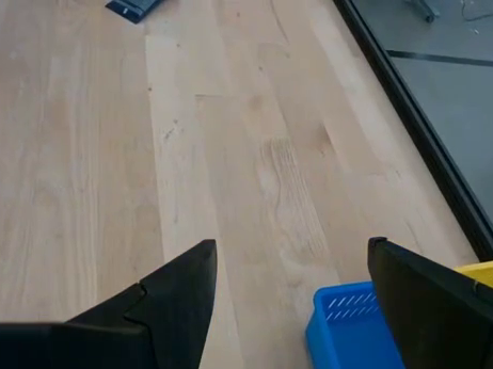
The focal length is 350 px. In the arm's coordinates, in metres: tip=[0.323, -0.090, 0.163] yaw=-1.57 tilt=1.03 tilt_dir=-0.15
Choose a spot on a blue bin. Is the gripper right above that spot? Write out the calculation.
Blue bin: pixel (359, 331)
Where the gripper would land: (219, 359)
Gap right in the picture ≈ 0.107 m
Gap up in the picture ≈ 0.024 m
Picture right, in the arm's axes = (cos(yaw), sin(yaw)) = (cos(-1.57), sin(-1.57)) = (0.001, -1.000)
Picture up, in the arm's axes = (-sin(yaw), cos(yaw)) = (1.000, 0.001)
Move = gap right × picture right + gap up × picture up = 0.107 × (0.001, -1.000) + 0.024 × (1.000, 0.001) = (0.024, -0.107) m
Goal = tip + move = (0.323, -0.090) + (0.024, -0.107) = (0.347, -0.197) m
Length of the move = √(0.024² + (-0.107)²) = 0.110 m
Lined up (within 0.02 m)? 0.110 ≥ 0.02, so no
